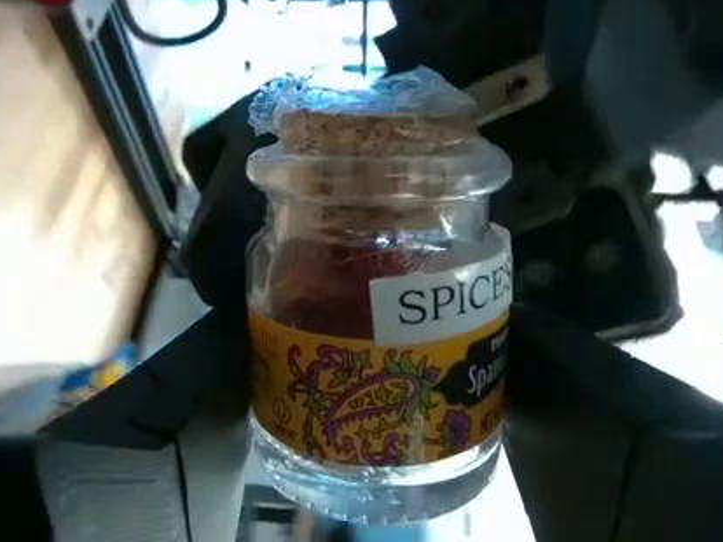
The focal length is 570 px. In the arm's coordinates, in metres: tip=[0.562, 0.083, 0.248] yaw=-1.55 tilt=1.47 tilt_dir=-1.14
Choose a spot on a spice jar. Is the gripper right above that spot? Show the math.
Spice jar: pixel (381, 282)
Spot straight below the gripper: left of the image
Error right in the image ~ -0.033 m (as if seen from straight overhead; perspective puts the point's pixel right of the landing spot)
Error up in the image ~ 0.009 m
Image right, in the arm's axes = (cos(yaw), sin(yaw)) = (cos(-1.55), sin(-1.55)) = (0.021, -1.000)
Image up, in the arm's axes = (-sin(yaw), cos(yaw)) = (1.000, 0.021)
Move = error right * image right + error up * image up = -0.033 * (0.021, -1.000) + 0.009 * (1.000, 0.021) = (0.008, 0.033) m
Target = tip + move = (0.562, 0.083) + (0.008, 0.033) = (0.570, 0.116) m
Distance to move = sqrt(0.008**2 + 0.033**2) = 0.034 m
Lined up (within 0.02 m)? 0.034 >= 0.02, so no
